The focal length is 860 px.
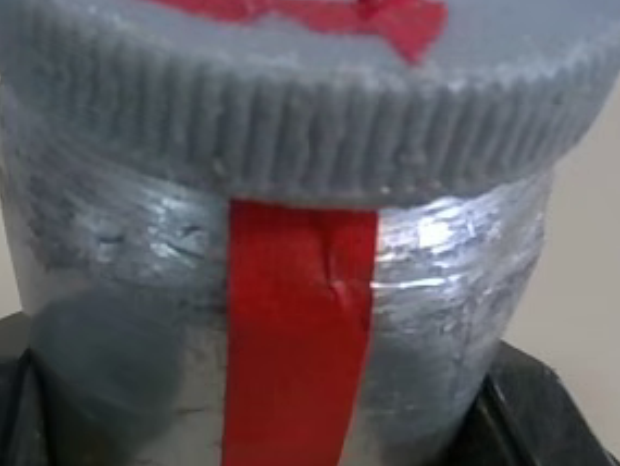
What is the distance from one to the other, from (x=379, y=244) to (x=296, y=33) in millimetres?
15

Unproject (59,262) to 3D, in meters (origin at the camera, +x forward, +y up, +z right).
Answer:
(0.063, -0.002, -0.019)

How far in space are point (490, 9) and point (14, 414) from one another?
0.047 meters

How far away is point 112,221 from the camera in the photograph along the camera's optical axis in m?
0.059

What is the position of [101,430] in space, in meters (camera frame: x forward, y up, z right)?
(0.069, -0.016, -0.017)

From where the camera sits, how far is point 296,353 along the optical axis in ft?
0.198

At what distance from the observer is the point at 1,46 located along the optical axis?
0.194 ft

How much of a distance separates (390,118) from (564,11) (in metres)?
0.016

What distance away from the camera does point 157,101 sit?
5.4 cm

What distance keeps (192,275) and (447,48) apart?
0.022m

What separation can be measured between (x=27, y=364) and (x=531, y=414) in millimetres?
43

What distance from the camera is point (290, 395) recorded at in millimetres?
62

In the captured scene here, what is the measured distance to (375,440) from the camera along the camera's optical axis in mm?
67

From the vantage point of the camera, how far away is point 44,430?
0.076 metres

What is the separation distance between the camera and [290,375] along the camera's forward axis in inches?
2.41

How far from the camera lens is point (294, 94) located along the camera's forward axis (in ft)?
0.176

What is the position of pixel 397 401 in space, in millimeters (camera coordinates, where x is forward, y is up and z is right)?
(66, -13, 6)
